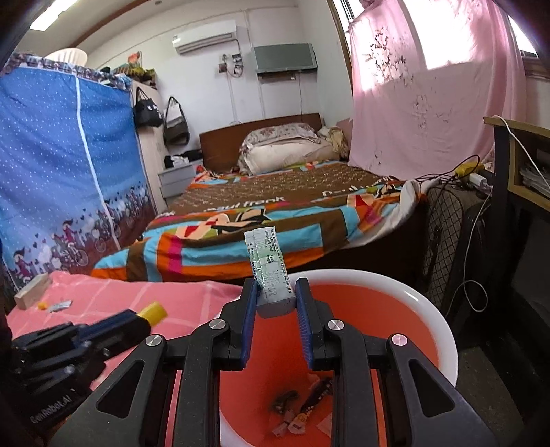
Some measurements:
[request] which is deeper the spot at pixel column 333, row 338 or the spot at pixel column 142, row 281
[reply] the spot at pixel column 142, row 281
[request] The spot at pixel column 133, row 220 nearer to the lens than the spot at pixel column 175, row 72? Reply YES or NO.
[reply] YES
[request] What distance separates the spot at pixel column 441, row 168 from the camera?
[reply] 0.732 m
